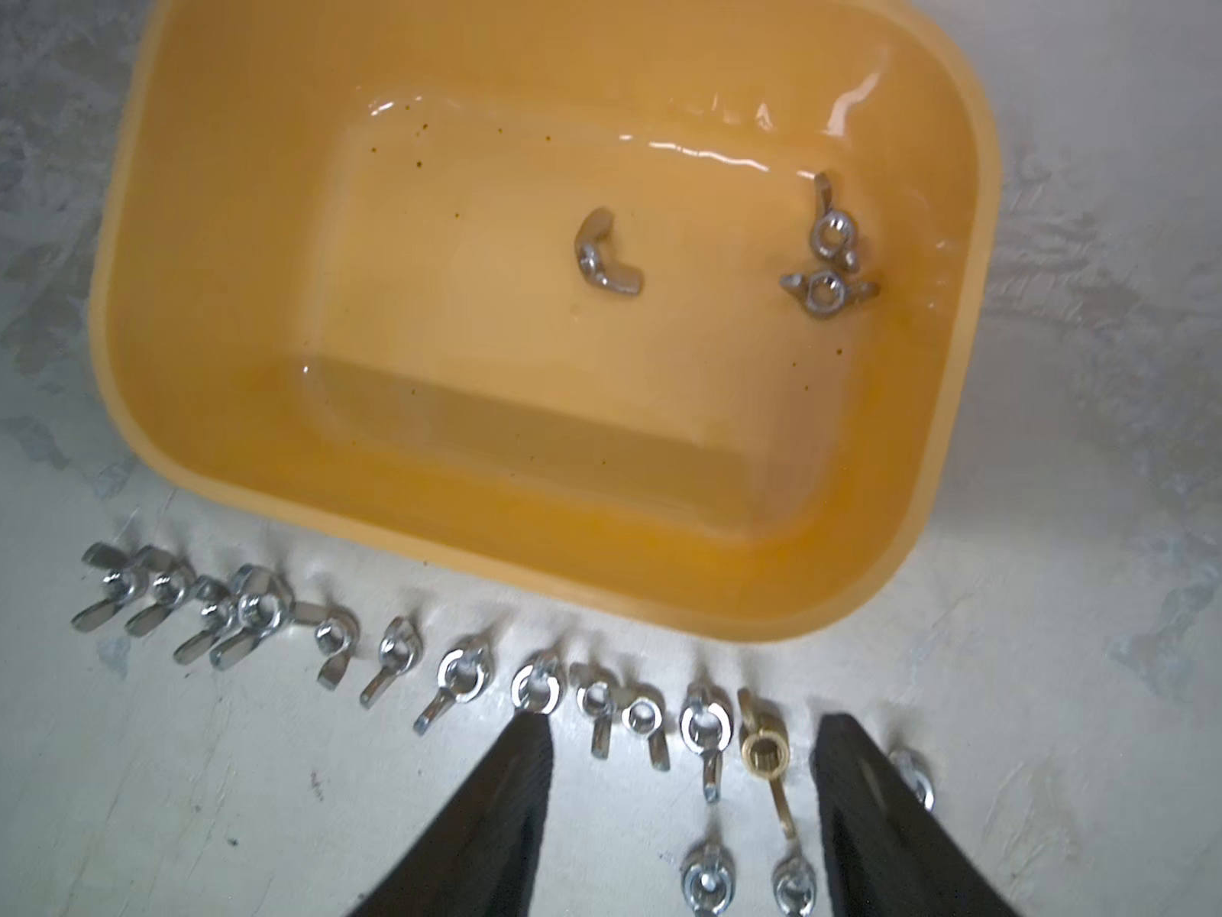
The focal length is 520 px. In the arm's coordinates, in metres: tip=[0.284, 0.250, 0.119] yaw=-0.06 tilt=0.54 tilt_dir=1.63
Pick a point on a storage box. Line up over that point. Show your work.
Storage box: pixel (221, 334)
Where the gripper would land: (705, 613)
Gap right in the picture ≈ -0.170 m
Gap up in the picture ≈ 0.094 m
Picture right, in the arm's axes = (cos(yaw), sin(yaw)) = (cos(-0.06), sin(-0.06)) = (0.998, -0.060)
Picture up, in the arm's axes = (-sin(yaw), cos(yaw)) = (0.060, 0.998)
Move = gap right × picture right + gap up × picture up = -0.170 × (0.998, -0.060) + 0.094 × (0.060, 0.998) = (-0.164, 0.104) m
Goal = tip + move = (0.284, 0.250) + (-0.164, 0.104) = (0.120, 0.354) m
Distance to move = √((-0.164)² + 0.104²) = 0.194 m
Lined up already (within 0.02 m)? 0.194 ≥ 0.02, so no
